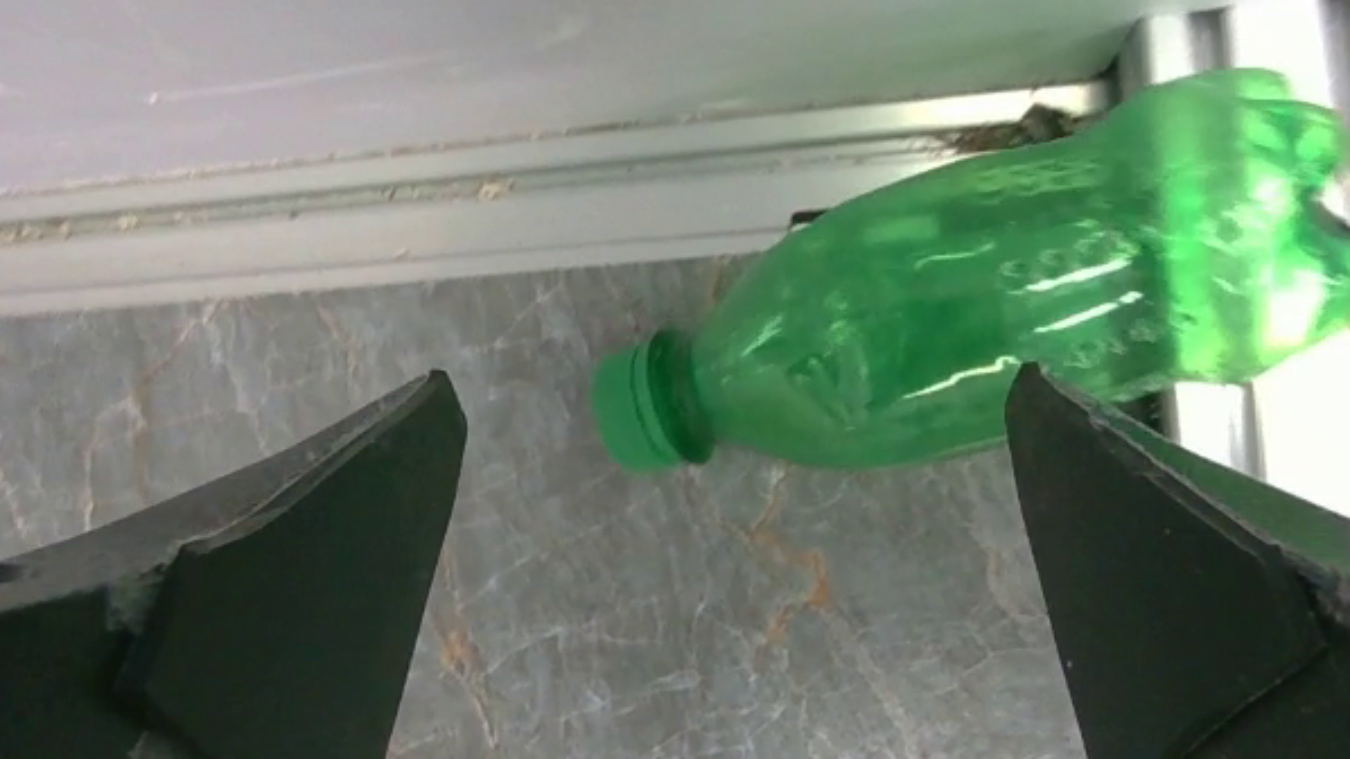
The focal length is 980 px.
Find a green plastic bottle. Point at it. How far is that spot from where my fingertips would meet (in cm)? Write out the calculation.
Where the fingertips would meet: pixel (732, 395), depth: about 15.0 cm
Green plastic bottle: pixel (1129, 254), depth: about 17.5 cm
Forward = object depth - fingertip depth = 17.5 - 15.0 = 2.5 cm
Right of the fingertips: about 7.1 cm
Down from the fingertips: about -2.2 cm
Straight-line distance = sqrt(forward^2 + right^2 + down^2) = sqrt(2.5^2 + 7.1^2 + (-2.2)^2) = 7.8 cm
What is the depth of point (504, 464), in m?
0.26
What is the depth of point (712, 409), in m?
0.22
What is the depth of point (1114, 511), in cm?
10.9
